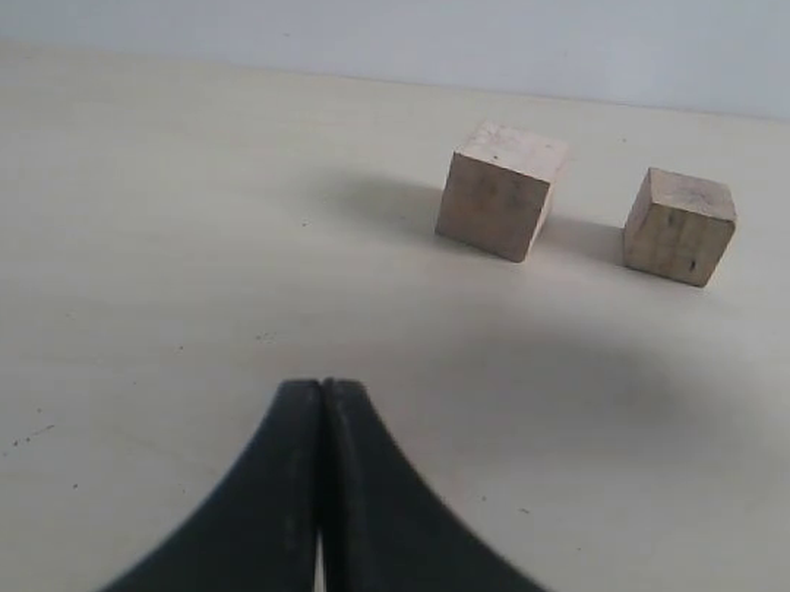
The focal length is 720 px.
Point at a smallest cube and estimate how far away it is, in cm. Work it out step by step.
Location: (679, 230)
Edge pixels: (666, 276), (693, 177)
Apparent size = √((693 − 666)² + (276 − 177)²) = 103 px
True size ≈ 6.3 cm
Distance = focal length × true size ÷ apparent size = 720 × 6.3 ÷ 103 = 44.0 cm
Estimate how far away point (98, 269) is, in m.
0.411
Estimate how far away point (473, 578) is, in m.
0.066
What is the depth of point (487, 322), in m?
0.397
